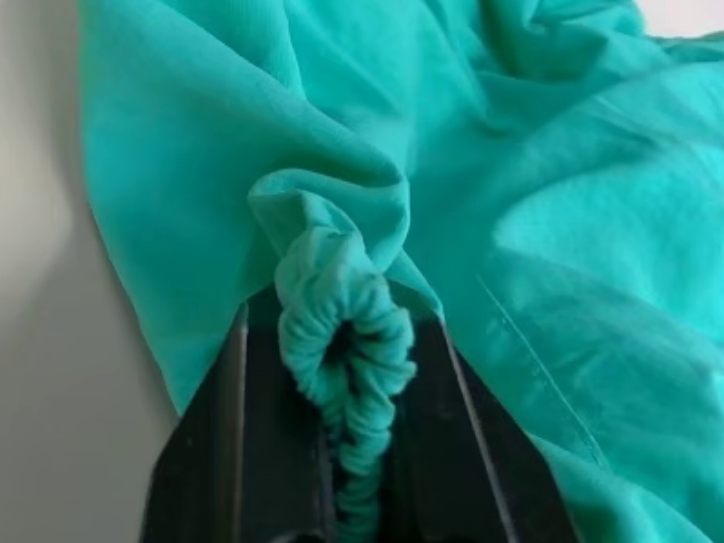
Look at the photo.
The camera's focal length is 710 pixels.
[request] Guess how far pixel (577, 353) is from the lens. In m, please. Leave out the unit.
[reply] 0.125
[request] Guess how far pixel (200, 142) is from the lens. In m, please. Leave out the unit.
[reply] 0.108
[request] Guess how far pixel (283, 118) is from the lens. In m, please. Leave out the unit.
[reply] 0.105
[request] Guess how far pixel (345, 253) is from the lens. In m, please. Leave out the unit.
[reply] 0.072
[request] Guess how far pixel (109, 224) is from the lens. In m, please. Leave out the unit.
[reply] 0.114
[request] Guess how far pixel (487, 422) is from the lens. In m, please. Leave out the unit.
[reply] 0.067
